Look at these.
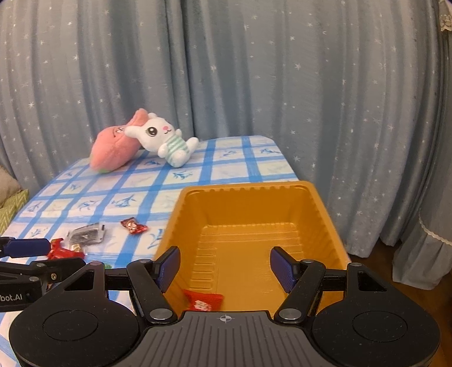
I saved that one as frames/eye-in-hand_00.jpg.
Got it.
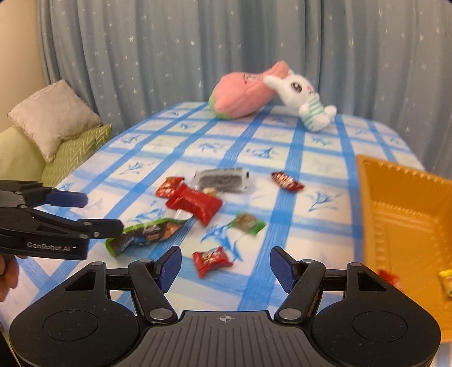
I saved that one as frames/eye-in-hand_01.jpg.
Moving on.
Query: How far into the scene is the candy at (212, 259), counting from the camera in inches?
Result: 8.5
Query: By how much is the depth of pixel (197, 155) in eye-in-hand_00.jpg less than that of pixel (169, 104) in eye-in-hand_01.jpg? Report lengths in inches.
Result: 10.3
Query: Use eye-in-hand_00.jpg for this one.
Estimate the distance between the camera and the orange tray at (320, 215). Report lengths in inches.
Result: 10.4
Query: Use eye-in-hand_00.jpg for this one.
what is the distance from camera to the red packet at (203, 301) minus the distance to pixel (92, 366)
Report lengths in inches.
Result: 7.7
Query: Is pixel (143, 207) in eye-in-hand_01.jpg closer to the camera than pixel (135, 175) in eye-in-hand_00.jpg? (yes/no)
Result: yes
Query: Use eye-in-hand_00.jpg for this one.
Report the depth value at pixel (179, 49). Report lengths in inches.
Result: 25.3
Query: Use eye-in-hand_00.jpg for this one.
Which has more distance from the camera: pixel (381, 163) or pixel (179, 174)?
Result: pixel (381, 163)
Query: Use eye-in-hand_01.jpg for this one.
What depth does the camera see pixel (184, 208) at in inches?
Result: 10.9
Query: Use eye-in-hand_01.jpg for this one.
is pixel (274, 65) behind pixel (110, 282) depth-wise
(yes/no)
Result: yes
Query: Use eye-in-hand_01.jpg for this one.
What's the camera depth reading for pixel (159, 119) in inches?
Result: 25.8
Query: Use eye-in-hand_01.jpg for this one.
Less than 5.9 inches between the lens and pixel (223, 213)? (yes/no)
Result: no
